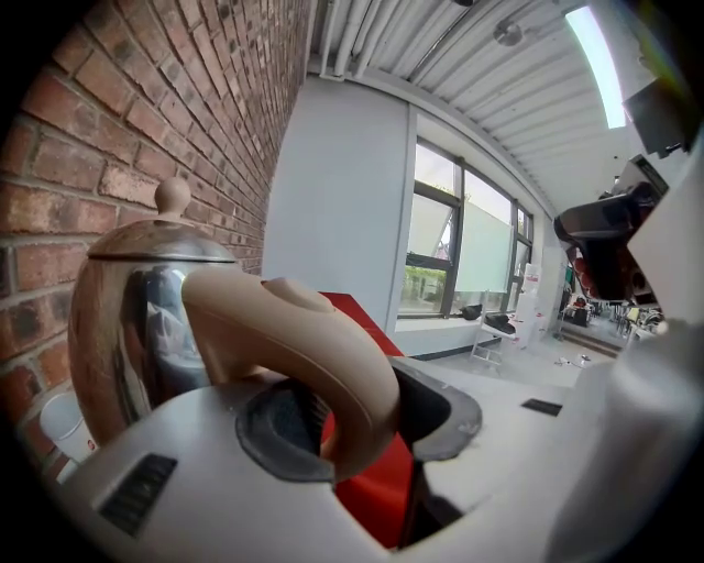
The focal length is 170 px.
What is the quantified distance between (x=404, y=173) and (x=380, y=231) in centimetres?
60.5

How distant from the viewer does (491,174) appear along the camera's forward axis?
6.024 feet

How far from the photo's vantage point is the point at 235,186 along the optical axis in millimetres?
522

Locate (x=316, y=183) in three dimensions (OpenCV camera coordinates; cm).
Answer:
(-28.8, -70.6, 111.5)

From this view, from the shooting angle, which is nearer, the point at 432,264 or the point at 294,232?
the point at 294,232

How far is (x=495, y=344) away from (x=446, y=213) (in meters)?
2.041

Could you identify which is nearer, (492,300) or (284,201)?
(284,201)

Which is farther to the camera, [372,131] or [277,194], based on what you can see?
[372,131]

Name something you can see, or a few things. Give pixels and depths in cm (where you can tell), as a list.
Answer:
- arched beige handle [298,335]: 5.9 cm
- small knob [173,199]

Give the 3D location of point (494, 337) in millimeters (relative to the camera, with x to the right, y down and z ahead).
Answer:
(2069, 881, 1952)

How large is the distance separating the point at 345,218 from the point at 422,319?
4.633 ft

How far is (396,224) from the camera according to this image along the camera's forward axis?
134.5 cm

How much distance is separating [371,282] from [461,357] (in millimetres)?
1500

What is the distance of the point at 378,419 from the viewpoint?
0.207 ft

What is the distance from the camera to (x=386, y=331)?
1452 mm

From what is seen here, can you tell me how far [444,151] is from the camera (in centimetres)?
168.3

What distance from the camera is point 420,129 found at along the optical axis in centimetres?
143.0

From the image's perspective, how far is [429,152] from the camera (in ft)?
5.480
